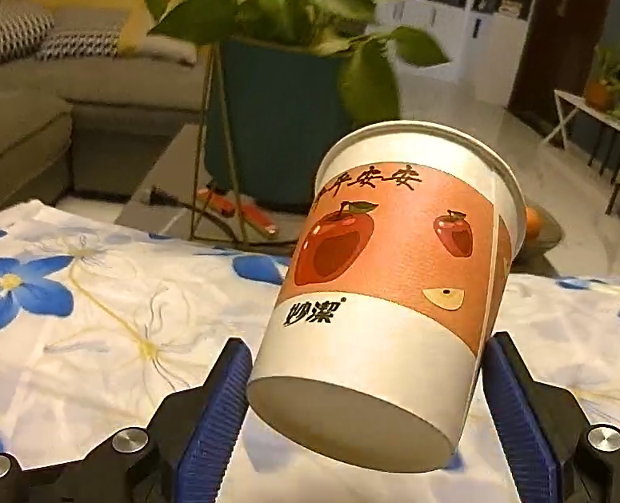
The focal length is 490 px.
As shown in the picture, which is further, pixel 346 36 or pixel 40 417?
pixel 346 36

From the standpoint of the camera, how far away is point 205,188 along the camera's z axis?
78.1 cm

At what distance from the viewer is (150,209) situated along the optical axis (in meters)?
0.704

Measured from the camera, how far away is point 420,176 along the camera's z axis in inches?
4.85

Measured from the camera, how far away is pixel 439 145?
13.0 cm

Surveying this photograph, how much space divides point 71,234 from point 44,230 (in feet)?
0.087

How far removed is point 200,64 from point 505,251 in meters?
1.699

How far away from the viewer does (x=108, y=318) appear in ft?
0.872

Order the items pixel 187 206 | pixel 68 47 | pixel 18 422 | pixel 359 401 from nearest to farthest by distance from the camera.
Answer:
pixel 359 401 < pixel 18 422 < pixel 187 206 < pixel 68 47

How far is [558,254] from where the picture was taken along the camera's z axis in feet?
5.560

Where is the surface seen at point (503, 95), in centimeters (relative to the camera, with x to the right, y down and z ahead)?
(177.8, -145.2, 411.7)

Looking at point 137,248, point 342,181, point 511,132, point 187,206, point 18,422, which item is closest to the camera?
point 342,181

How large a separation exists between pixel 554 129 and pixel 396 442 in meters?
3.601

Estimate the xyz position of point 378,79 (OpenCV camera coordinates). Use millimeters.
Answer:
(50, -131, 352)

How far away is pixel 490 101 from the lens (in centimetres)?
416.6

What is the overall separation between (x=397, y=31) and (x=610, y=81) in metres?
2.435

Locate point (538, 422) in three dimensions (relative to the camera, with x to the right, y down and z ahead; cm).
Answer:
(4.2, 3.3, 8.0)

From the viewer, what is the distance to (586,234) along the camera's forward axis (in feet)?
6.168

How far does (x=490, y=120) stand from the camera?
11.304 ft

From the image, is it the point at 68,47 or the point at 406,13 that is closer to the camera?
the point at 68,47

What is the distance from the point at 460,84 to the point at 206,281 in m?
4.749

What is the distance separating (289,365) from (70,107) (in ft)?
4.624

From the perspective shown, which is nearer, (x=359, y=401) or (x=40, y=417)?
(x=359, y=401)
